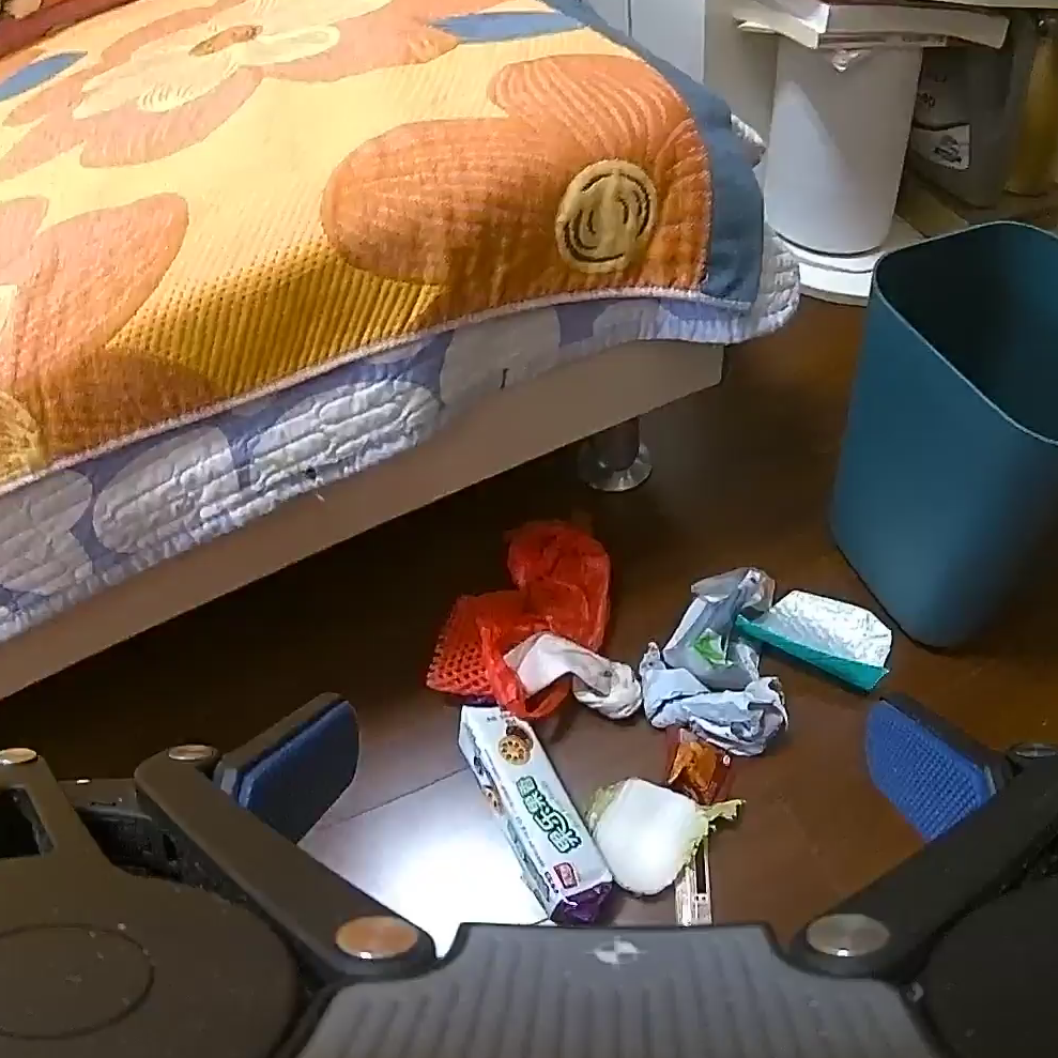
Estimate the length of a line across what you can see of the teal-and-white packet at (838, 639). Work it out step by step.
Physical span ≈ 11.5 cm
Opposite edges: (768, 607), (887, 662)
Span in the image = √((887 − 768)² + (662 − 607)²) = 131 px
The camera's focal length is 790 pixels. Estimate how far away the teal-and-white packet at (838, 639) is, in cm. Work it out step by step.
Depth = focal length × physical span / span in the image = 790 × 11.5 / 131 = 69.4 cm
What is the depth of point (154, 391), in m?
0.384
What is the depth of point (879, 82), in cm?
77.8
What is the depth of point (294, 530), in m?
0.513
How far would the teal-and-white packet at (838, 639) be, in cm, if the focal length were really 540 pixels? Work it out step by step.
Depth = focal length × physical span / span in the image = 540 × 11.5 / 131 = 47.4 cm
